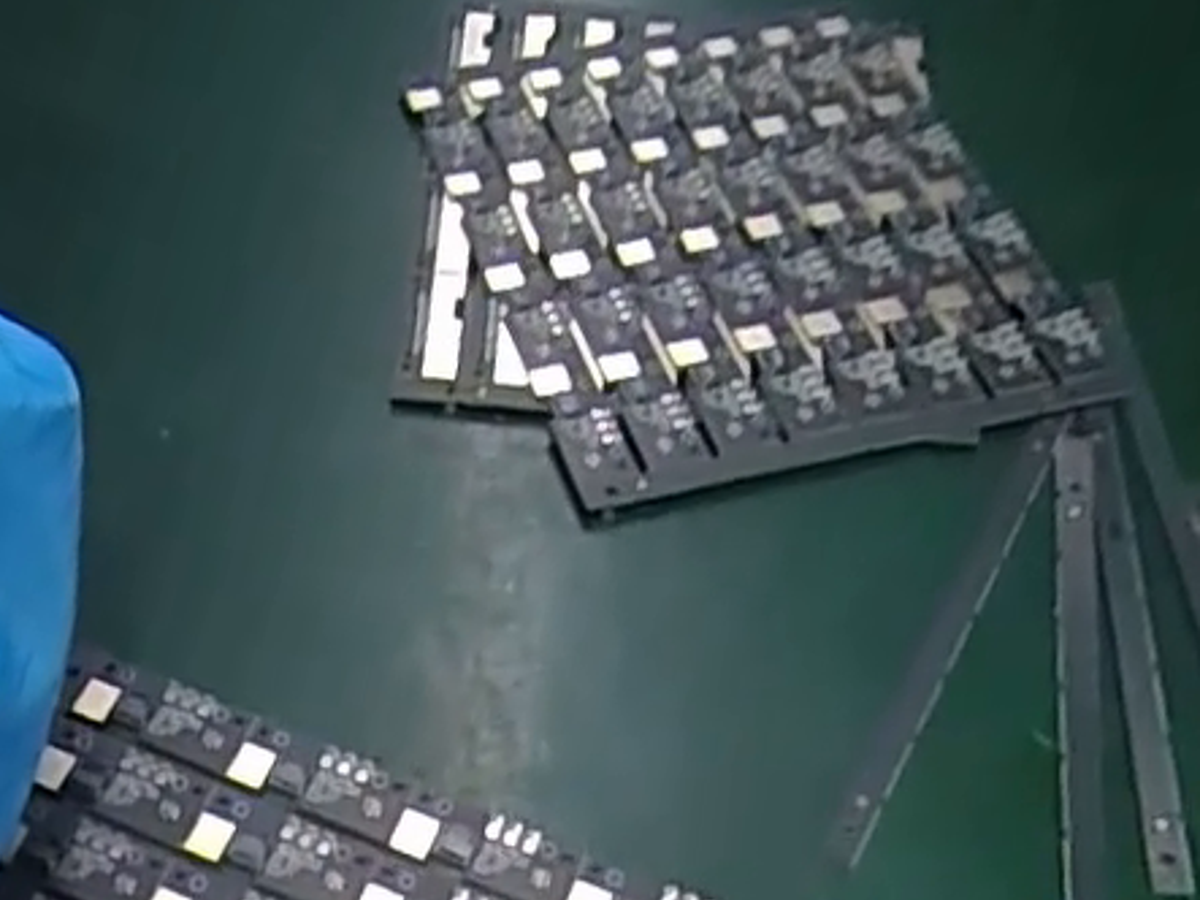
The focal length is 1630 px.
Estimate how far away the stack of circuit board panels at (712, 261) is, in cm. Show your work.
Edge pixels: (396, 390), (1117, 390)
True size ≈ 12.8 cm
Size in pixels = 1117 - 396 = 721 px
Distance = focal length · true size / size in pixels = 1630 · 12.8 / 721 = 28.9 cm
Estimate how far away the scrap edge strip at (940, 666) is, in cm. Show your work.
Edge pixels: (1051, 422), (834, 863)
True size ≈ 7.3 cm
Size in pixels = √((1051 - 834)² + (863 - 422)²) = 491 px
Distance = focal length · true size / size in pixels = 1630 · 7.3 / 491 = 24.2 cm
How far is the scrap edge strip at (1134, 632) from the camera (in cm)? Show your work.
Edge pixels: (1080, 436), (1176, 898)
True size ≈ 6.9 cm
Size in pixels = √((1176 - 1080)² + (898 - 436)²) = 472 px
Distance = focal length · true size / size in pixels = 1630 · 6.9 / 472 = 23.8 cm
